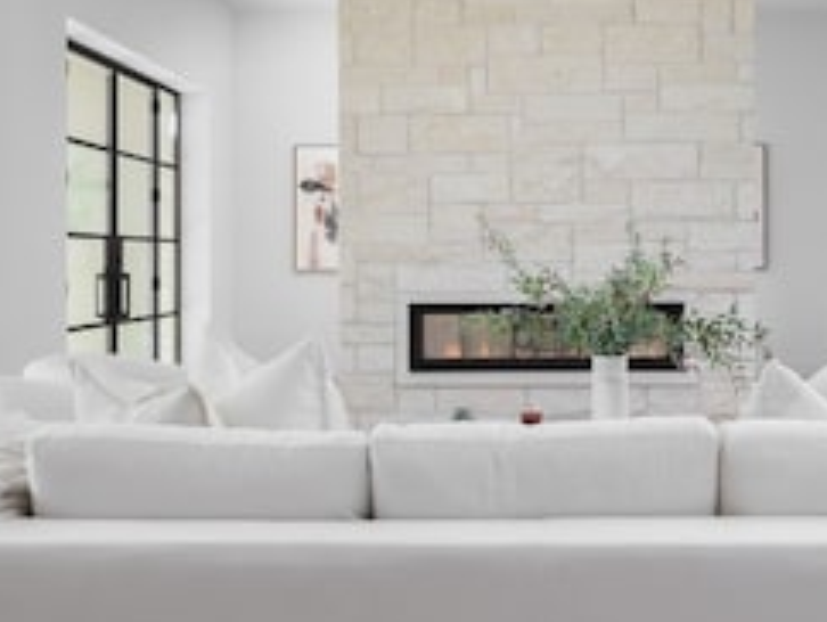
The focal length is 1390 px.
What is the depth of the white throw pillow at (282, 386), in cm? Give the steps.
Edge pixels: (196, 385), (338, 385)
True size: about 28.1 cm
Size in pixels = 338 - 196 = 142 px
Distance = focal length * true size / size in pixels = 1390 * 28.1 / 142 = 275.1 cm
